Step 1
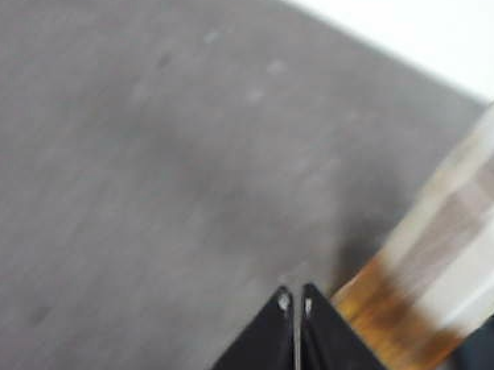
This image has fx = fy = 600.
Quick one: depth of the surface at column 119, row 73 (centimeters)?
42.6
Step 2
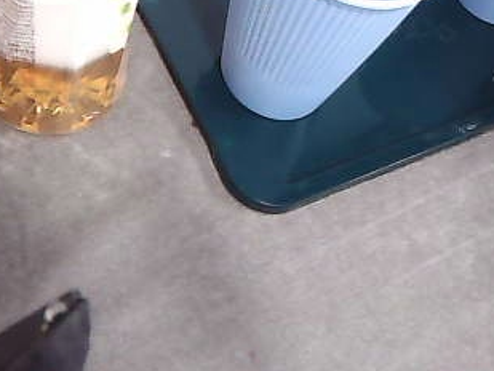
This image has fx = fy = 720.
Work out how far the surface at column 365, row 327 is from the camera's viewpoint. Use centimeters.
33.4
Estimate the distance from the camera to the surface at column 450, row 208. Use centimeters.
37.2
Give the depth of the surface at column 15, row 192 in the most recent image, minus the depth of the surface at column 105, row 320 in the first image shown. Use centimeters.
5.1
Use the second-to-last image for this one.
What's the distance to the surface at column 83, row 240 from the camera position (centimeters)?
30.0
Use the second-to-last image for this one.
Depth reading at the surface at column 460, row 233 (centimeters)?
26.1
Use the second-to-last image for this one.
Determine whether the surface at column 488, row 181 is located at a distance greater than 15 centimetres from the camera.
Yes.
